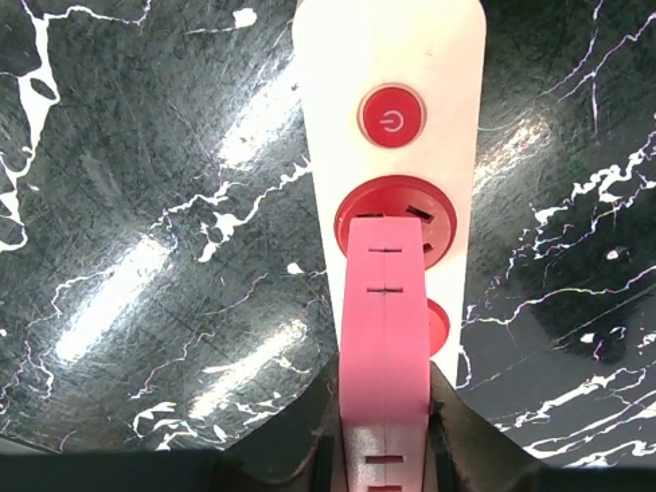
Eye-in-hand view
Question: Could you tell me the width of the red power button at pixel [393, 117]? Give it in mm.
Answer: 16

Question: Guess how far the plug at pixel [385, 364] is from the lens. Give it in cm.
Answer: 9.6

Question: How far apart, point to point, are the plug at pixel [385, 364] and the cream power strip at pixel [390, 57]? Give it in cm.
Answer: 7.5

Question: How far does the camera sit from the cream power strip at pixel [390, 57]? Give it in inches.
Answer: 4.9

